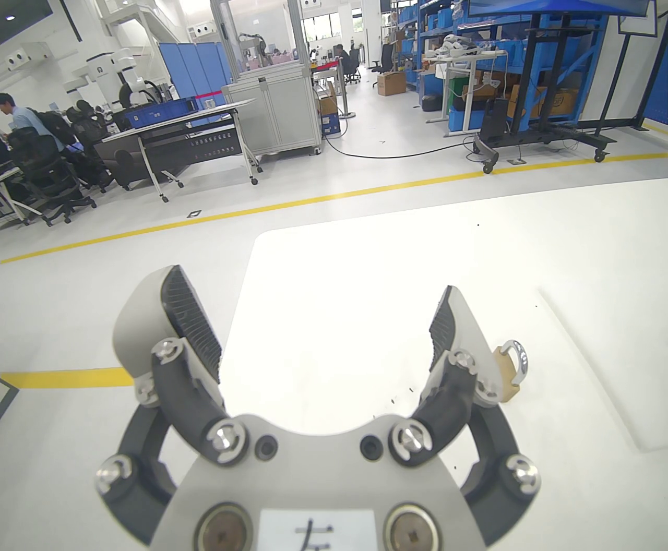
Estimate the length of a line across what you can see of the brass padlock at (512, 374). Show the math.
Physical span ≈ 5.0 cm
Edges: (507, 341), (516, 393)
Span in pixels = sqrt((516 - 507)^2 + (393 - 341)^2) = 53 px
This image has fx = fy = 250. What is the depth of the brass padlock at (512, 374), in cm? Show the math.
Depth = focal length * physical span / span in pixels = 250 * 5.0 / 53 = 23.6 cm
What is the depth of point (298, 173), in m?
2.70
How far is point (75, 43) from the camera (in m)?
4.25
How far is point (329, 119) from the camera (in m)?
3.54
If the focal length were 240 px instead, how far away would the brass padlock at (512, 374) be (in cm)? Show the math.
Depth = focal length * physical span / span in pixels = 240 * 5.0 / 53 = 22.6 cm
